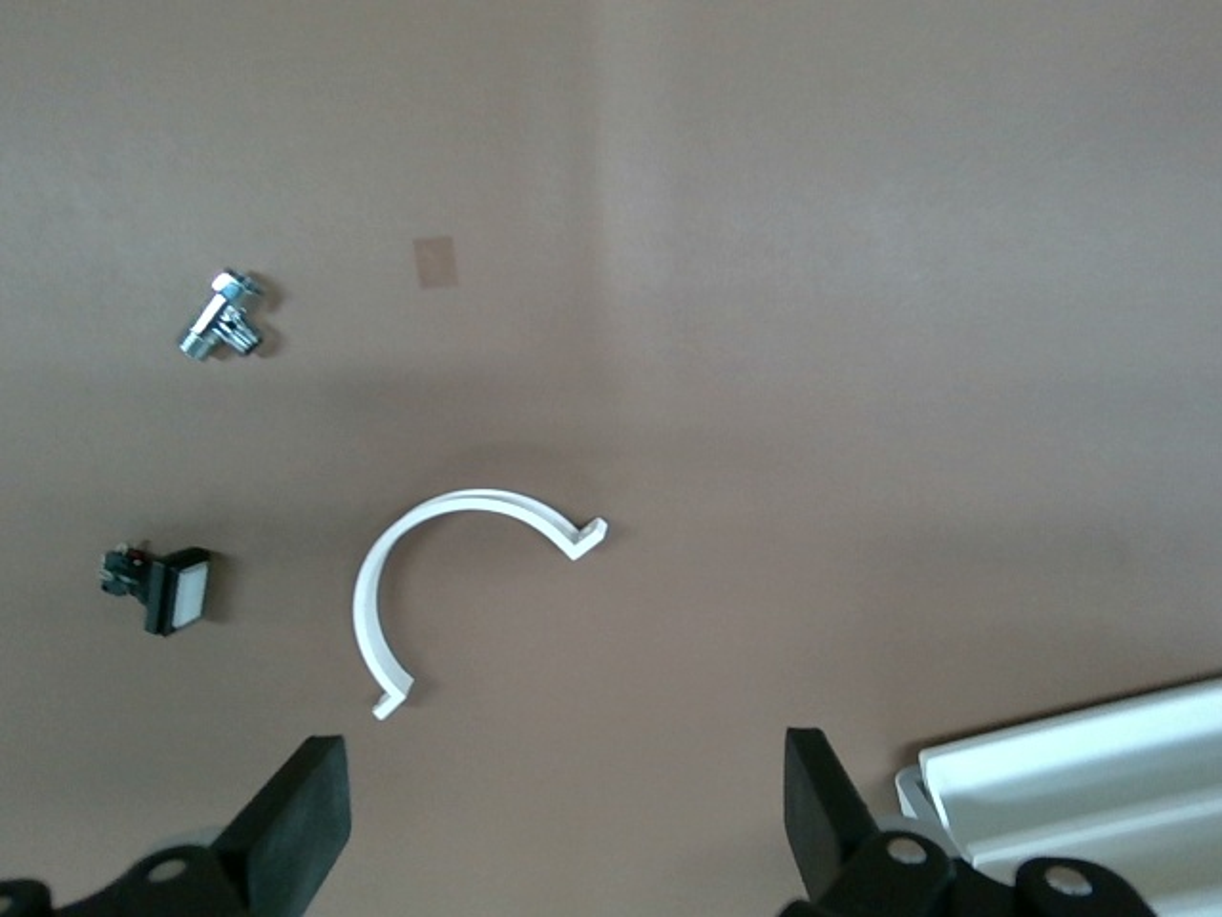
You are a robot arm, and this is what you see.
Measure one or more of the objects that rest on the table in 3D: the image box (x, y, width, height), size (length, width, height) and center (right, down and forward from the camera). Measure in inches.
1. black plastic part: [145, 546, 65, 90]; [2.0, 0.9, 1.4]; [-11.0, 3.3, 18.7] in
2. white curved plastic part: [353, 489, 254, 231]; [7.6, 3.7, 0.9]; [-4.1, 2.9, 18.8] in

